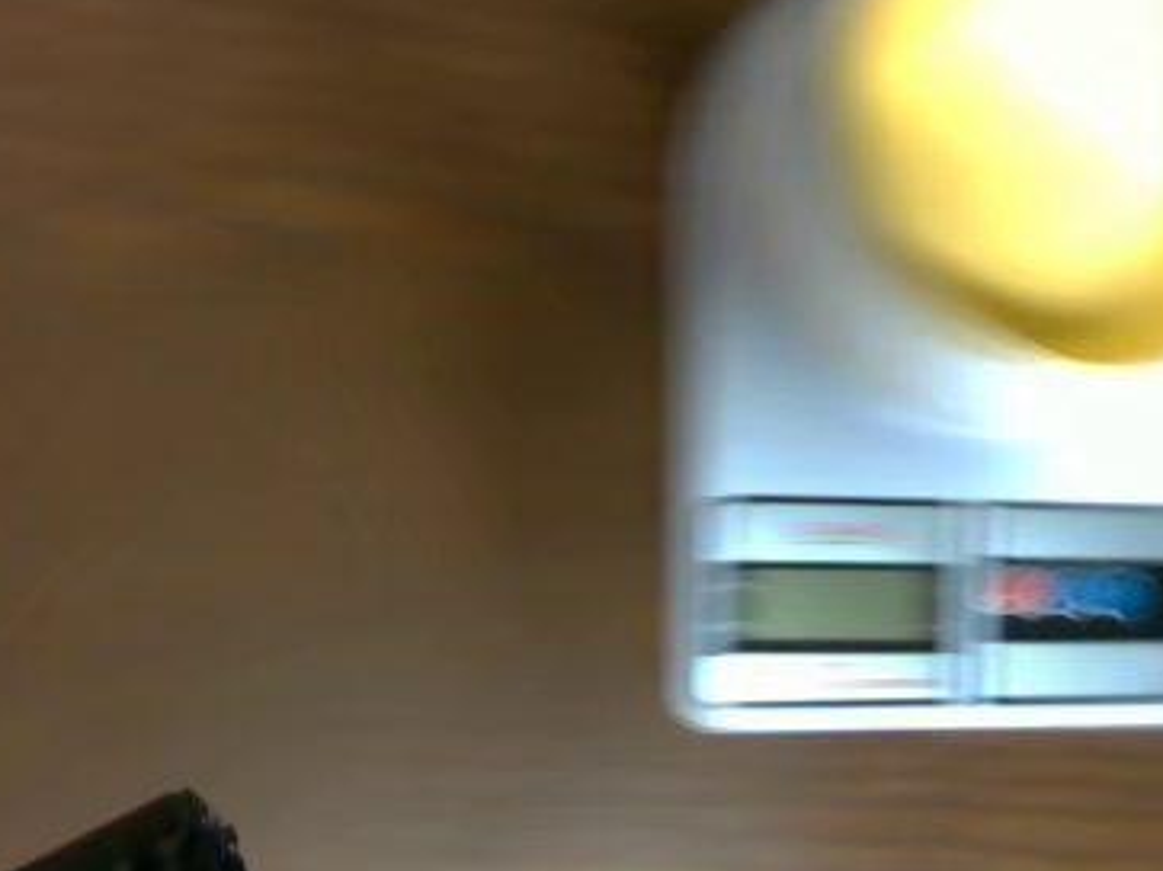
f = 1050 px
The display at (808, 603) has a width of 23 mm.
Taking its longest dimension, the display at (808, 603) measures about 54 mm.
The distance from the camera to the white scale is 281 mm.
